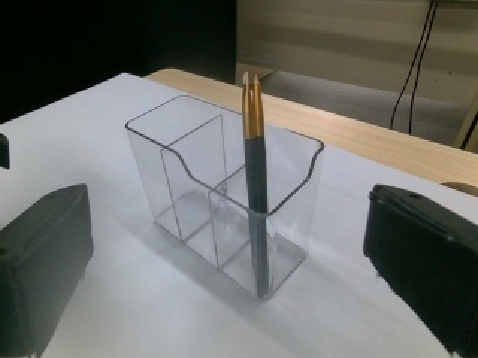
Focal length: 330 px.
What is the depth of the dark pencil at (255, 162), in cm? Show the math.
Actual size ≈ 14.0 cm
Edge pixels: (251, 85), (263, 295)
Apparent size = √((263 - 251)² + (295 - 85)²) = 210 px
Distance from the camera = focal length · actual size / apparent size = 330 · 14.0 / 210 = 22.0 cm
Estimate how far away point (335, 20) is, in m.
1.303
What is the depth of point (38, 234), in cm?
6.5
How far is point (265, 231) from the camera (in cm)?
18.0
